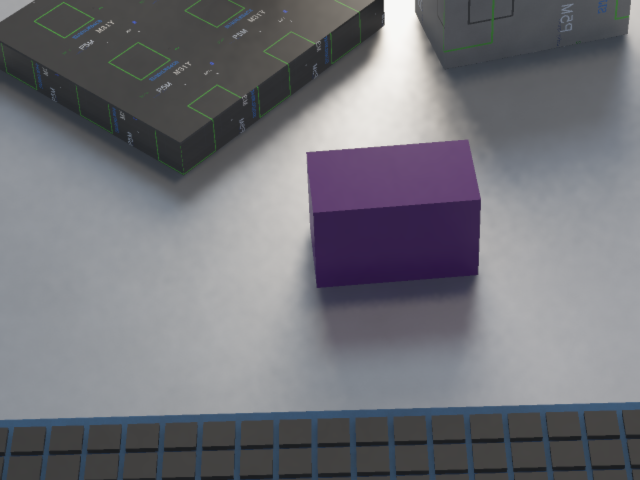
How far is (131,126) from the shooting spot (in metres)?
1.09

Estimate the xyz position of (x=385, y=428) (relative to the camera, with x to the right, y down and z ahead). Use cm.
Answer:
(3.2, 9.4, 91.8)

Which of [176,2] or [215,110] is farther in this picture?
[176,2]

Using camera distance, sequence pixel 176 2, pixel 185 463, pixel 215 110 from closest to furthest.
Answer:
pixel 185 463
pixel 215 110
pixel 176 2

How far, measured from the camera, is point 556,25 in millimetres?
1149

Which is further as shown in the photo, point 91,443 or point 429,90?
point 429,90

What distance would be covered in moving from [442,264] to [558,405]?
0.392 ft

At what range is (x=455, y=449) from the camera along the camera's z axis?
2.975 feet

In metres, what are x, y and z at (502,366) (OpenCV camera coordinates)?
(0.096, 0.066, 0.968)

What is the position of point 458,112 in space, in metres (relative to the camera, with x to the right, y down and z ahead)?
(0.084, -0.077, 1.120)

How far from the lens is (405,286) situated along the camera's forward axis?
3.326 ft

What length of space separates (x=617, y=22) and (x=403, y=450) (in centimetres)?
37.8

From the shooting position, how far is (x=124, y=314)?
1005 millimetres

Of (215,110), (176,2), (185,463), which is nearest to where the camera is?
(185,463)

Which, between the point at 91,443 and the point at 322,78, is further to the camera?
the point at 322,78

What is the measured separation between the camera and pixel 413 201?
980 mm

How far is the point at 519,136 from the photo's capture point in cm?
110.2

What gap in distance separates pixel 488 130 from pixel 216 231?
18.0cm

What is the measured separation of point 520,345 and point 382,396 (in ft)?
0.27

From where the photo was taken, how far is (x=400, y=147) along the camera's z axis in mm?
1012

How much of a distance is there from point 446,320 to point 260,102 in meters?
0.20

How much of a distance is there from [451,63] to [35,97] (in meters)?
0.26

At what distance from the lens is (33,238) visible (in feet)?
3.45
